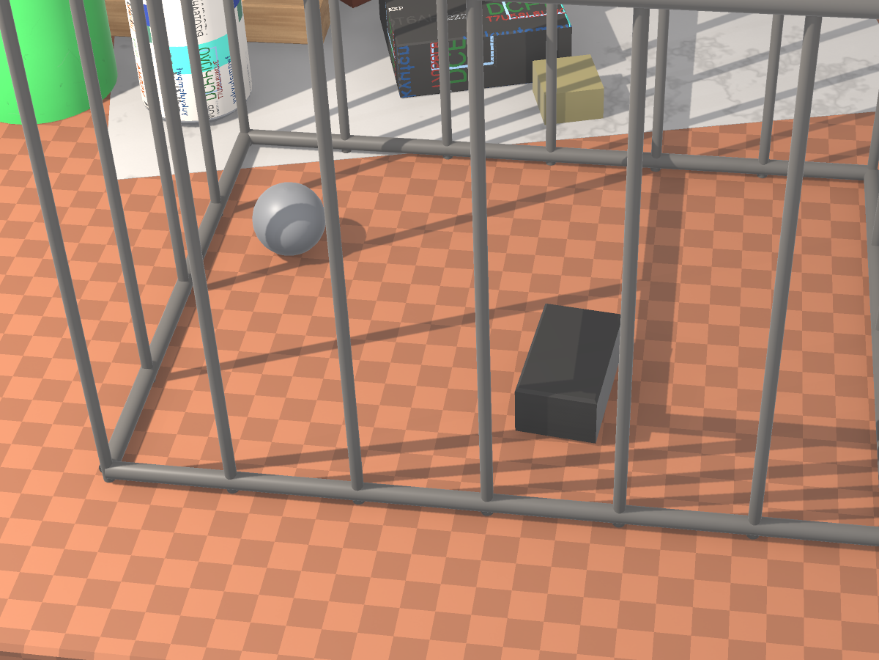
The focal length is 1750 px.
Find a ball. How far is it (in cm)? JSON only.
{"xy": [288, 218], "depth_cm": 72.9}
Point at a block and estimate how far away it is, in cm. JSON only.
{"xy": [568, 373], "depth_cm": 65.4}
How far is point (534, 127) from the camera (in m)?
0.82
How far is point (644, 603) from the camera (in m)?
0.60
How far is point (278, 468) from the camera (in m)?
0.65
